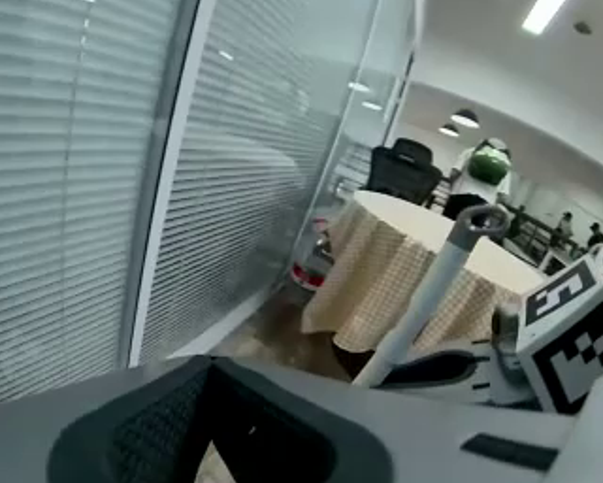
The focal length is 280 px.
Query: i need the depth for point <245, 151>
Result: It's 708 millimetres away.
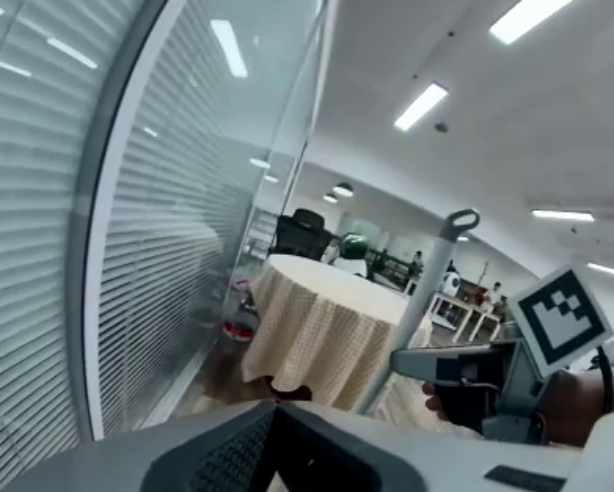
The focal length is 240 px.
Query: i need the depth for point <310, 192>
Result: It's 4914 millimetres away.
